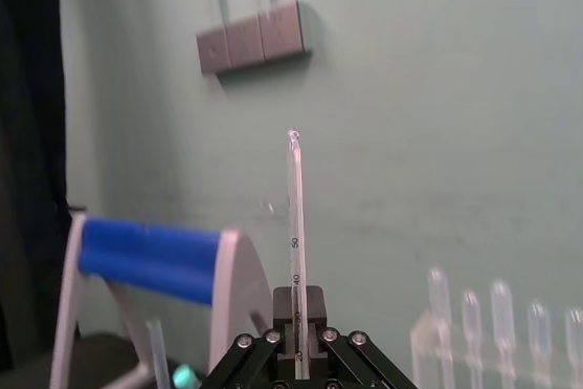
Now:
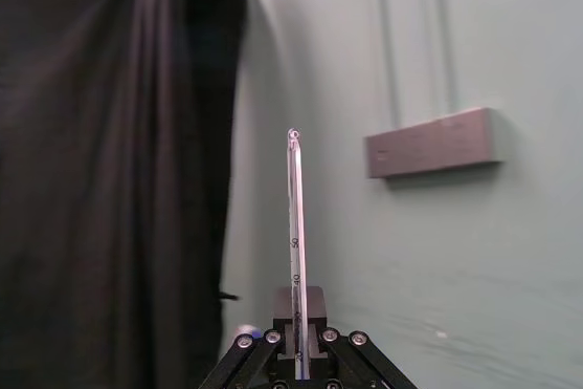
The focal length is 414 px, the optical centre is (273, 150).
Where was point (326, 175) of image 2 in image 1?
[163, 77]
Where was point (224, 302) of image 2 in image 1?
[74, 215]
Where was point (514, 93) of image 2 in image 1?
out of view
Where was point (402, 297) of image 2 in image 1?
[237, 181]
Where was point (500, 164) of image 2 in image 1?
[311, 54]
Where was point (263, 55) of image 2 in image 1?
out of view
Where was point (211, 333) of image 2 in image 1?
[57, 241]
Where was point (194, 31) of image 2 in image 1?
out of view
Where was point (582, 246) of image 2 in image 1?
[367, 117]
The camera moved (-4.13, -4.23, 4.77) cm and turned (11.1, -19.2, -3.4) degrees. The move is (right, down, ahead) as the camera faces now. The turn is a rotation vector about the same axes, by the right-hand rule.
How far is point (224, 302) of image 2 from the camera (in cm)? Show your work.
In image 1: (74, 215)
Lens distortion: small
Corrected for the turn = (74, 215) rotated by (-11.1, 19.2, 3.4) degrees = (216, 283)
Parallax in y = 283 − 302 = -19 px
Pixels from centre = 283 − 150 = 133 px
Depth = (focal length × move down − pixels from centre × move ahead) ÷ parallax = (414 × (-4.23) − 133 × 4.77) ÷ (-19) = (-1751.22 − 634.41) ÷ (-19) = -2385.63 ÷ (-19) = 125.6 cm
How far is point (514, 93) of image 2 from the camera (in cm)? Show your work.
In image 1: out of view, so can't triangulate
Depth by eye ≈ 63.8 cm
